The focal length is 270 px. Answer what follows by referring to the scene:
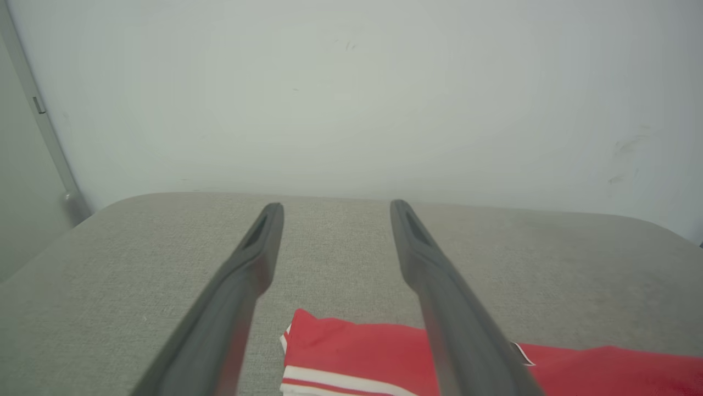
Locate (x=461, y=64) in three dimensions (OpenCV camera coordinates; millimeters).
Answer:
(232, -261, 564)

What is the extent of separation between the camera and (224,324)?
60 mm

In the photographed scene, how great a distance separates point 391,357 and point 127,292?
10.79 inches

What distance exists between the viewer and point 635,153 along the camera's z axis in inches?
26.44

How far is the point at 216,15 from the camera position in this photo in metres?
0.509

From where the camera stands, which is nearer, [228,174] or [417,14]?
[417,14]

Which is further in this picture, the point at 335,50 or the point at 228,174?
the point at 228,174

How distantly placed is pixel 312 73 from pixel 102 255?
462 mm

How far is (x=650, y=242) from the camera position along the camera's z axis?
449mm

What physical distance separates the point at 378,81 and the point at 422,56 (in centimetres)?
10.1

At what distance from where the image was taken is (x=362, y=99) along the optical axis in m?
0.588

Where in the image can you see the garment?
[351, 352]

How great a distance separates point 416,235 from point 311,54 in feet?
1.806

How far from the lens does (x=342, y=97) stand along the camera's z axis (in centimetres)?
58.6

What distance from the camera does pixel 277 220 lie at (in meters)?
0.093

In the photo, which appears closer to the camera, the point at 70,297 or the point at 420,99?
the point at 70,297

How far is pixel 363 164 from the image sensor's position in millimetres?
657

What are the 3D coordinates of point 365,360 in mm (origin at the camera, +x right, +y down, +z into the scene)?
(12, 144, 223)
